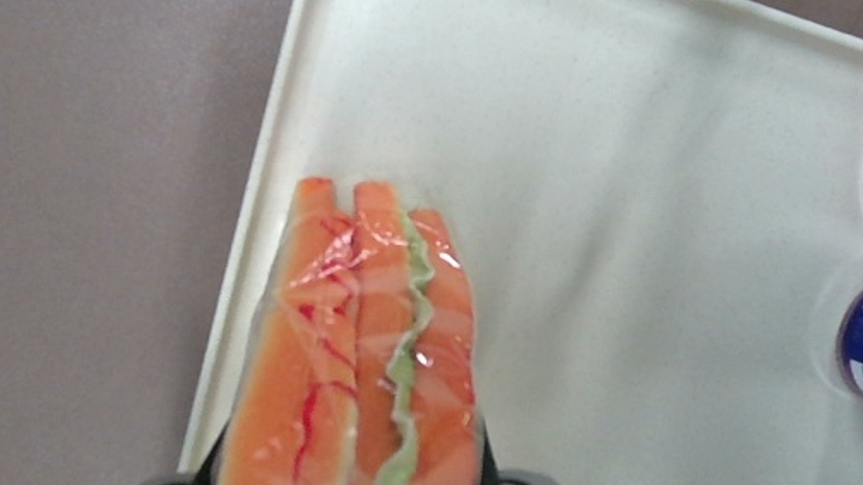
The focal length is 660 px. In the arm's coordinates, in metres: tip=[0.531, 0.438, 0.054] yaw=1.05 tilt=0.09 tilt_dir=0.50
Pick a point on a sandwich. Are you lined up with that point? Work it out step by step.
Sandwich: pixel (358, 396)
Where the gripper would land: (361, 433)
Gap right in the picture: about 0.000 m
Gap up in the picture: about 0.022 m
Picture right, in the arm's axes = (cos(yaw), sin(yaw)) = (cos(1.05), sin(1.05)) = (0.498, 0.867)
Picture up, in the arm's axes = (-sin(yaw), cos(yaw)) = (-0.867, 0.498)
Move = gap right * picture right + gap up * picture up = 0.000 * (0.498, 0.867) + 0.022 * (-0.867, 0.498) = (-0.019, 0.011) m
New position = tip + move = (0.531, 0.438) + (-0.019, 0.011) = (0.512, 0.449) m
Length of the move = sqrt((-0.019)^2 + 0.011^2) = 0.022 m
Lined up (within 0.02 m)? 0.022 >= 0.02, so no
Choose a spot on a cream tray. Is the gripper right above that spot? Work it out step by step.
Cream tray: pixel (636, 206)
Where the gripper would land: (361, 433)
Gap right in the picture: about 0.091 m
Gap up in the picture: about 0.040 m
Picture right, in the arm's axes = (cos(yaw), sin(yaw)) = (cos(1.05), sin(1.05)) = (0.498, 0.867)
Picture up, in the arm's axes = (-sin(yaw), cos(yaw)) = (-0.867, 0.498)
Move = gap right * picture right + gap up * picture up = 0.091 * (0.498, 0.867) + 0.040 * (-0.867, 0.498) = (0.011, 0.099) m
New position = tip + move = (0.531, 0.438) + (0.011, 0.099) = (0.542, 0.537) m
Length of the move = sqrt(0.011^2 + 0.099^2) = 0.100 m
Lined up (within 0.02 m)? 0.100 >= 0.02, so no
